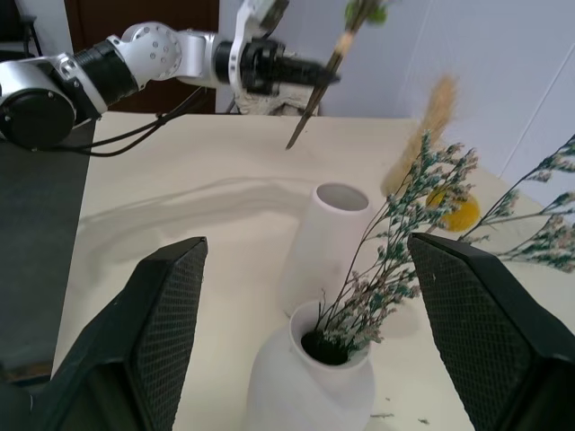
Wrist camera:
[request] Camera-to-cylinder vase at (328, 238) range?
[reply] Somewhere near 0.316m.
[request] Let me know the depth of pixel (144, 217).
[reply] It's roughly 0.473m from the lens.
[request] Estimate how far from the lens pixel (548, 112) is.
[reply] Close to 0.692m.
[request] Which sits in front relative to the camera, pixel (313, 371) or pixel (503, 389)?
[reply] Pixel (503, 389) is closer to the camera.
[request] Find the depth of pixel (88, 182).
[reply] Its depth is about 0.512m.
[request] Quick check: how far is pixel (548, 112) from the cylinder vase at (328, 238)?
[reply] Roughly 0.652m.
[request] Give me the depth of pixel (206, 220).
[reply] Approximately 0.487m.
[request] In this image, is pixel (181, 258) over 0.05m away from the camera?
[reply] Yes.
